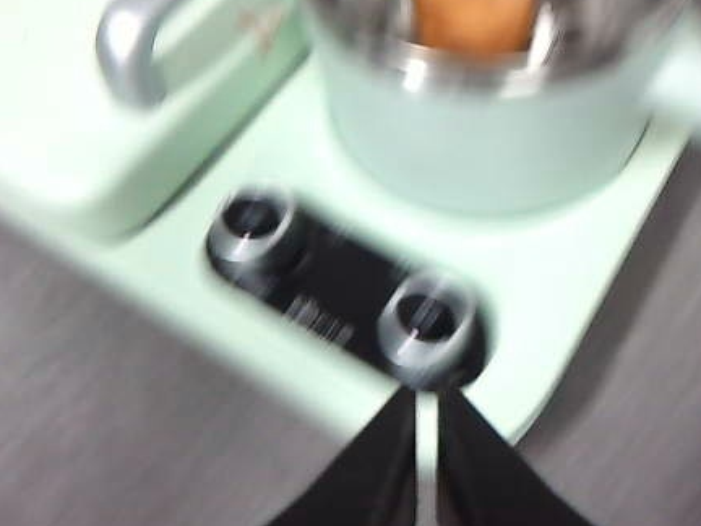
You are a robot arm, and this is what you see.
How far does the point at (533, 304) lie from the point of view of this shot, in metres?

0.289

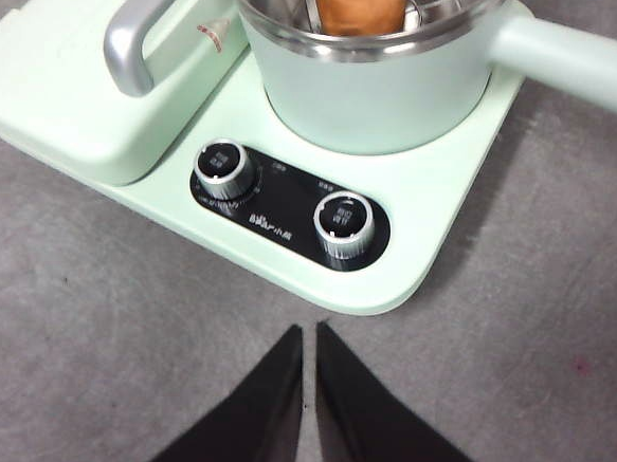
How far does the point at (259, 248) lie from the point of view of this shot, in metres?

0.282

